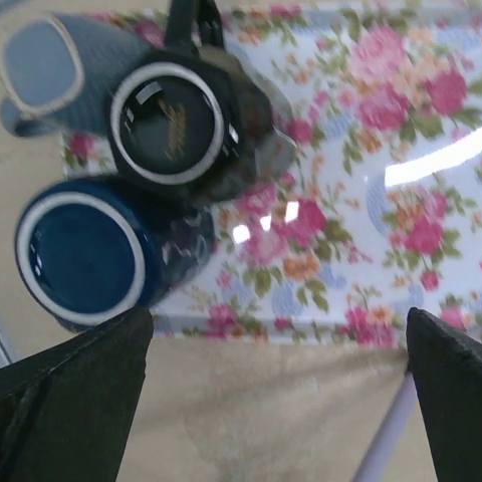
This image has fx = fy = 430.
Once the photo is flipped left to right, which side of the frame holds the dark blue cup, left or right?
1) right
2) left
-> 1) right
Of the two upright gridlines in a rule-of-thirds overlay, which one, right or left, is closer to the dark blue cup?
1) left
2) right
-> 1) left
